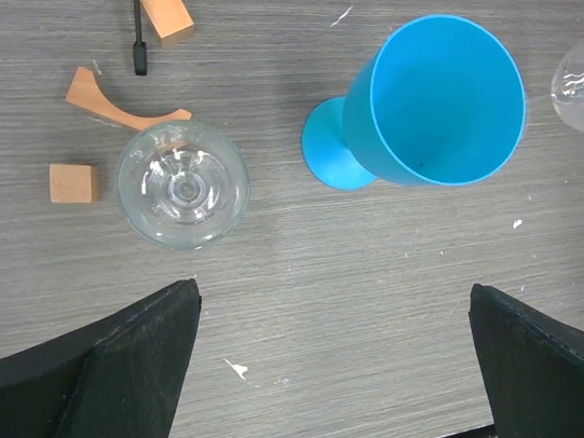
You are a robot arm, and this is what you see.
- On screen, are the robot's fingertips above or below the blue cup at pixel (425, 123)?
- In the shot, the robot's fingertips are below the blue cup at pixel (425, 123).
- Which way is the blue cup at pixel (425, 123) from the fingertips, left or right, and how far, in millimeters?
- 60 millimeters to the right, more or less.
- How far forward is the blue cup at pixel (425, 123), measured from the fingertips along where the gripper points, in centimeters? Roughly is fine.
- Approx. 17 centimeters.
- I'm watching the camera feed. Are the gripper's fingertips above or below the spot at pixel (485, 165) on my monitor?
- The gripper's fingertips appear below the spot at pixel (485, 165) in the picture.
